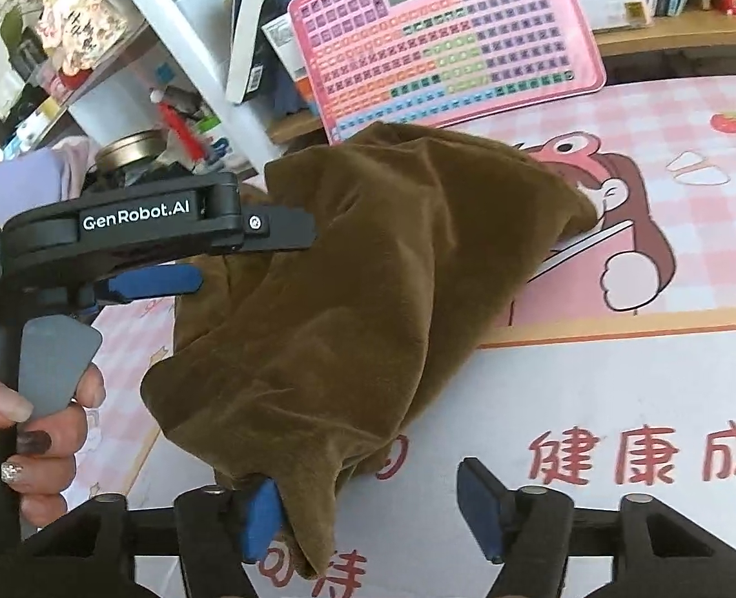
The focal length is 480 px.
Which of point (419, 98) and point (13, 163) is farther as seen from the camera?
point (13, 163)

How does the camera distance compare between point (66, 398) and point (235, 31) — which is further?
point (235, 31)

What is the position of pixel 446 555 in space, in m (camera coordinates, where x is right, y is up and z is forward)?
(0.032, -0.104, 0.175)

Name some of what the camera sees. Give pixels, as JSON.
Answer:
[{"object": "brown garment", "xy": [361, 285]}]

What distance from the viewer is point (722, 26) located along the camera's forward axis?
1.096 ft

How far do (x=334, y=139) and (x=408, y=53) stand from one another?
135 mm

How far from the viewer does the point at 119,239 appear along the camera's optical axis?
5.06 inches

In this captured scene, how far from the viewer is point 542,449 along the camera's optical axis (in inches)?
7.50

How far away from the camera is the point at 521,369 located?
227 millimetres

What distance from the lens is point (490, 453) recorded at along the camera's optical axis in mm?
202

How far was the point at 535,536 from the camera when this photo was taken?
0.231 feet

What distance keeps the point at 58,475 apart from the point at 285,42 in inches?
21.77

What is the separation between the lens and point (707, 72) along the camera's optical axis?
376 mm

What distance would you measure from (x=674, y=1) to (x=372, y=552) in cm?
59.0

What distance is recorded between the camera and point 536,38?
16.20 inches

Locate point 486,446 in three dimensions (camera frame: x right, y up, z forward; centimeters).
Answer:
(5.4, -6.6, 20.6)

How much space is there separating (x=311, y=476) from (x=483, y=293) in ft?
0.409

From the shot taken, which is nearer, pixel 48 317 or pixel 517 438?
pixel 48 317
